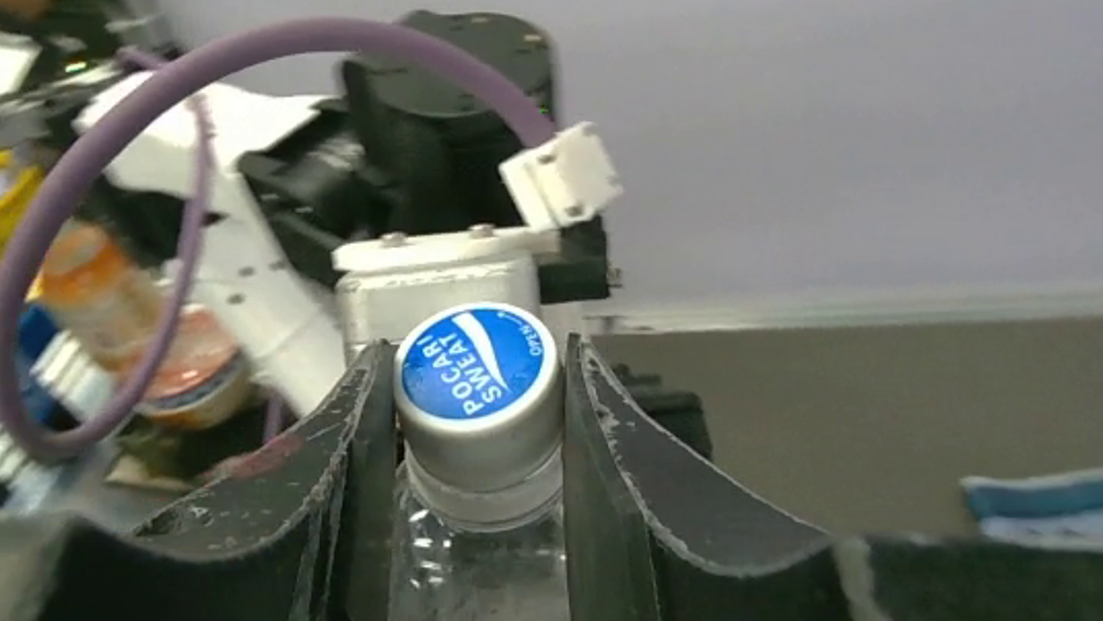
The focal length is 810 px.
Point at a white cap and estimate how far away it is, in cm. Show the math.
Location: (477, 364)
Opposite edges: (471, 305), (489, 525)
Span in the image = √((489 − 471)² + (525 − 305)²) = 221 px
Actual span ≈ 3.7 cm
Distance = focal length × actual span / span in the image = 810 × 3.7 / 221 = 13.6 cm
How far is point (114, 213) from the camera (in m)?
0.496
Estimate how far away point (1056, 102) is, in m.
0.646
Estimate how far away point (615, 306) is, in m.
0.875
